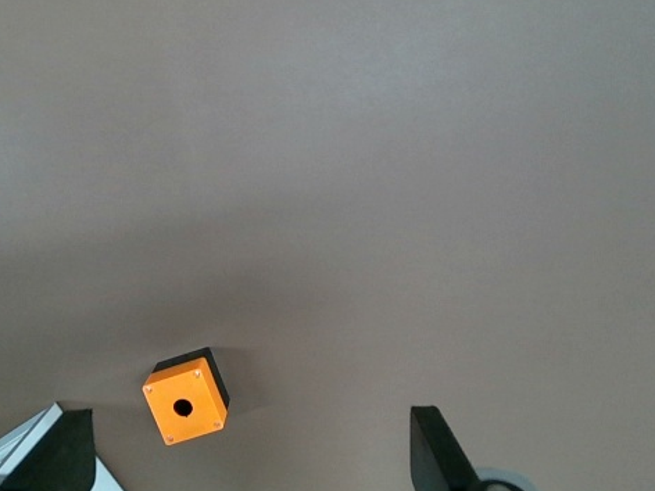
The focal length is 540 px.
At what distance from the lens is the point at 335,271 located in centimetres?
63.8

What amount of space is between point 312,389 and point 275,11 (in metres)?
0.445

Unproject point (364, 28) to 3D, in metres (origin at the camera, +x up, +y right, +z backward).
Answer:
(0.239, 0.040, -0.583)

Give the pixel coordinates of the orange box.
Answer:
(188, 397)

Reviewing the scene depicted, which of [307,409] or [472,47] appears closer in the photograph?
[472,47]

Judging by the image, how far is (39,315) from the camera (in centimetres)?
63.4

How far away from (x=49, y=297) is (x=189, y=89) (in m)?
0.304

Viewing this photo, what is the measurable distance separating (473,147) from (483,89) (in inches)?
2.55

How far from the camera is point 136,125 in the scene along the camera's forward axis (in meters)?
0.593

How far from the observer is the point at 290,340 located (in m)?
0.654

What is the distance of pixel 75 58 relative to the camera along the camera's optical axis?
57.5cm

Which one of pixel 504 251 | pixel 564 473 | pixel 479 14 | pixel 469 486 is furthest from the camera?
pixel 564 473

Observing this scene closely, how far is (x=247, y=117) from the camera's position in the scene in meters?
0.597

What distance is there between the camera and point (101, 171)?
602 millimetres

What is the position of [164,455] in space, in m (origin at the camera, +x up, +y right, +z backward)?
(-0.267, -0.208, -0.679)

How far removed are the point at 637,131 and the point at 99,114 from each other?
608 millimetres

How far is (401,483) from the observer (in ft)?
2.299

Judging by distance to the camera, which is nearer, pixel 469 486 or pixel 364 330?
pixel 469 486
